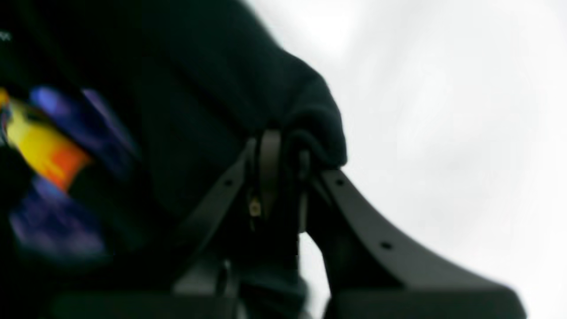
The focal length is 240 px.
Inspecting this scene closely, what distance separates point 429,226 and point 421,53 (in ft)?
0.486

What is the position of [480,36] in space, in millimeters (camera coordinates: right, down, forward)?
(169, -106, 207)

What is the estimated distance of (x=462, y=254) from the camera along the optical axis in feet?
0.670

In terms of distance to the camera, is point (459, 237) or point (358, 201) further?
point (459, 237)

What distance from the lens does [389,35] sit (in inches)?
8.19

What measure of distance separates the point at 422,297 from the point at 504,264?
0.805 ft

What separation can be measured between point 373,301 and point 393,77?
0.211 metres

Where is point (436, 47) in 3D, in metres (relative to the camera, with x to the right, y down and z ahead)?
(0.131, -0.097, 0.208)

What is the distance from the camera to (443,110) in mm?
206

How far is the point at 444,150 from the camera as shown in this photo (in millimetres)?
204

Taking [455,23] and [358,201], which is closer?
[358,201]

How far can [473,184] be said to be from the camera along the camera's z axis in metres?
0.204

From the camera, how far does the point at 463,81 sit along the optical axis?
207 millimetres

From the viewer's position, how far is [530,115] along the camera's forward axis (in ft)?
0.661

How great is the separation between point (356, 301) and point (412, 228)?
199 mm

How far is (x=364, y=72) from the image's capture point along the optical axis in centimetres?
20.8

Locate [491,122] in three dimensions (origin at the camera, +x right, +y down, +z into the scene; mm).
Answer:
(176, -32, 204)

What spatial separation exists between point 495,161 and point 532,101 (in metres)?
0.059

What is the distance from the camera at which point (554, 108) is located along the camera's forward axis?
0.654ft

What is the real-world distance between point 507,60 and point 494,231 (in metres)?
0.145
